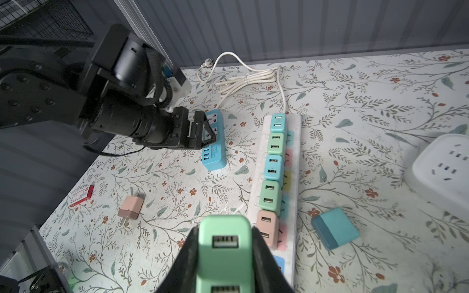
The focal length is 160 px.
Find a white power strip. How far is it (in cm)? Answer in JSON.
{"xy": [285, 252], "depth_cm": 23.2}
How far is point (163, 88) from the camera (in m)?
0.259
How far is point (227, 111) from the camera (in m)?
0.480
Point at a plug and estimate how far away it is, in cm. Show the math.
Pixel: (271, 190)
Edge pixels: (259, 197), (281, 198)
Size in pixels = sqrt((281 - 259)^2 + (198 - 197)^2) = 22 px
True size ≈ 3.0 cm
Depth = focal length * true size / size in pixels = 160 * 3.0 / 22 = 21.8 cm
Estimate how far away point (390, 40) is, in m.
0.399
